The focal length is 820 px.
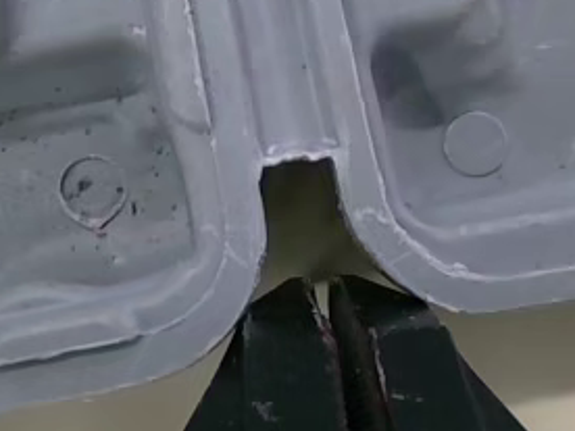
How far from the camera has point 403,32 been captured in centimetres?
9.0

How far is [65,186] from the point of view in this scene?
0.346 ft

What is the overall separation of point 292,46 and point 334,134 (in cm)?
1.0

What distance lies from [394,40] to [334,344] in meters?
0.035

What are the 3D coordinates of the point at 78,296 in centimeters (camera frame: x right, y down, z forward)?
(-2.2, 0.9, 8.5)

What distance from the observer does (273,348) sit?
7.5 cm

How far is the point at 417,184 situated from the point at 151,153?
34 mm

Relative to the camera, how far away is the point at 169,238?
102mm

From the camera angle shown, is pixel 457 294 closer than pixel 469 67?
Yes

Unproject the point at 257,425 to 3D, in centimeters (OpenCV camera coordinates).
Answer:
(-0.2, 1.7, 6.6)

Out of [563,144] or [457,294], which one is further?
[563,144]

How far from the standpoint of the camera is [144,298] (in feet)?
0.262

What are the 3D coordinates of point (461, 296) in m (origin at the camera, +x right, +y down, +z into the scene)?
(0.017, 0.008, 0.081)

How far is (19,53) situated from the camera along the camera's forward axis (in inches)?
3.70

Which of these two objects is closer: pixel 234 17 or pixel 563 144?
pixel 234 17

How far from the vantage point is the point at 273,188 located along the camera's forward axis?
0.331 feet

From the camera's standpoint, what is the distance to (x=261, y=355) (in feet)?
0.243

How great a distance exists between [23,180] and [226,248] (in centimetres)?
3.9

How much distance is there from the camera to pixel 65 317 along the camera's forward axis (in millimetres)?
81
